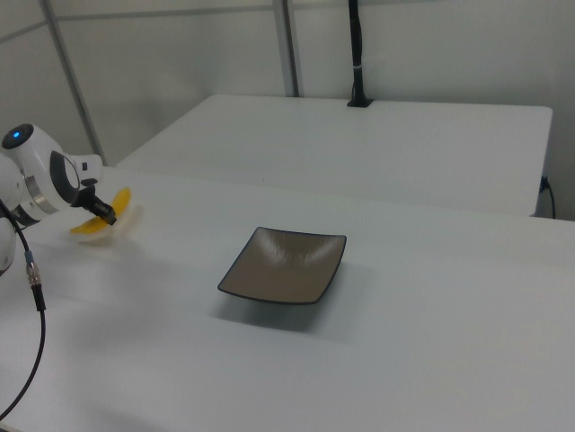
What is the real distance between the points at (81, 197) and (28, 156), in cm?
19.1
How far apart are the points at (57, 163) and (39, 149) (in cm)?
4.1
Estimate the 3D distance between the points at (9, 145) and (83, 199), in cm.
21.5
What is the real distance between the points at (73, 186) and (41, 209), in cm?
7.2
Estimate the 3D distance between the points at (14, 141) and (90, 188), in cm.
21.5
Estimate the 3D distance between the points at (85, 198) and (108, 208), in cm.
5.6
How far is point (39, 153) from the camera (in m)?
1.05
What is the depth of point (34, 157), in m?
1.04
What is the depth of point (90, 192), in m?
1.23
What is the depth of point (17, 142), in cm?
104.3
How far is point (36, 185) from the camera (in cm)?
103.3
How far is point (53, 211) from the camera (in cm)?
106.8
